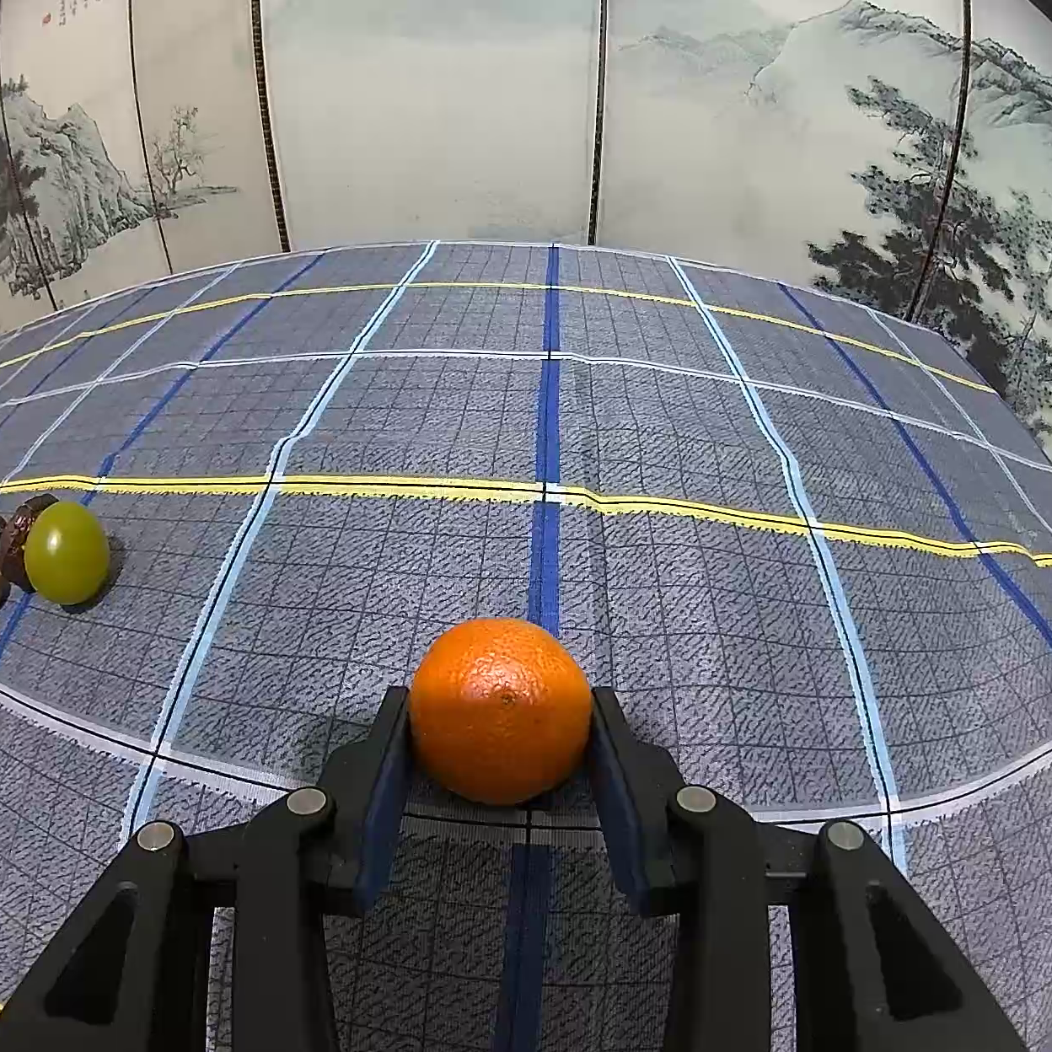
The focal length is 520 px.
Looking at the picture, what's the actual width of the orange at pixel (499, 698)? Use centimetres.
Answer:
Something like 3.7 centimetres.
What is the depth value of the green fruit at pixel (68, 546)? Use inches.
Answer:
Around 5.2 inches.
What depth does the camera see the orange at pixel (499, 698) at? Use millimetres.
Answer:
96 millimetres or so.
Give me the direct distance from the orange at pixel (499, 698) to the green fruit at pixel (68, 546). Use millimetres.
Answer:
Best guess: 153 millimetres.
